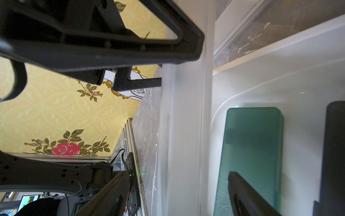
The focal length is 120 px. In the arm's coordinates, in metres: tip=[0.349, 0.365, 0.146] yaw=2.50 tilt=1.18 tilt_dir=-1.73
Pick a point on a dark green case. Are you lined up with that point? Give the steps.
Dark green case: at (252, 149)
Where the gripper would land if lowered vertically: (246, 178)
Offset right in the picture ≈ 0.024 m
Offset up in the picture ≈ 0.032 m
Picture right, in the arm's axes = (cos(yaw), sin(yaw)) = (cos(2.50), sin(2.50)) = (-0.801, 0.598)
Picture up, in the arm's axes = (-sin(yaw), cos(yaw)) = (-0.598, -0.801)
Move = offset right × picture right + offset up × picture up = 0.024 × (-0.801, 0.598) + 0.032 × (-0.598, -0.801) = (-0.038, -0.011) m
New position = tip + move = (0.349, 0.365) + (-0.038, -0.011) = (0.311, 0.354) m
Distance to move = √((-0.038)² + (-0.011)²) = 0.040 m
Lined up (within 0.02 m)? 0.040 ≥ 0.02, so no
